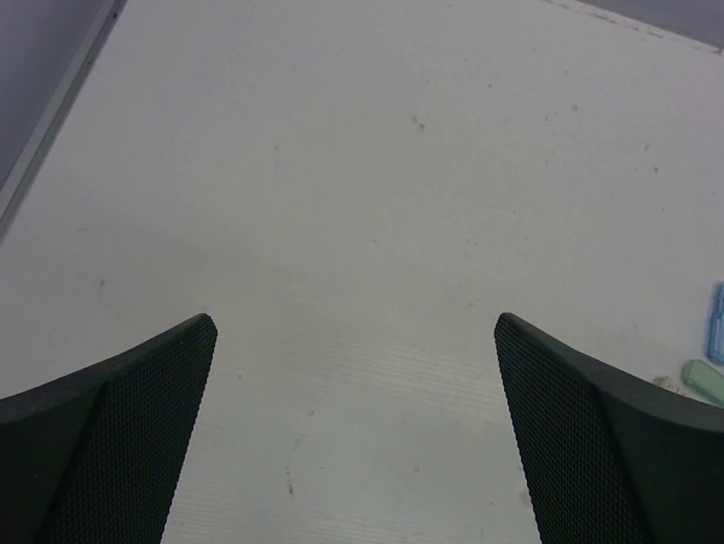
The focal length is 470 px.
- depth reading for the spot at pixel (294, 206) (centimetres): 41.5
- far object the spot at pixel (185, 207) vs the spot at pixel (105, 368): spot at pixel (185, 207)
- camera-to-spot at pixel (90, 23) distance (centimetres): 45.0
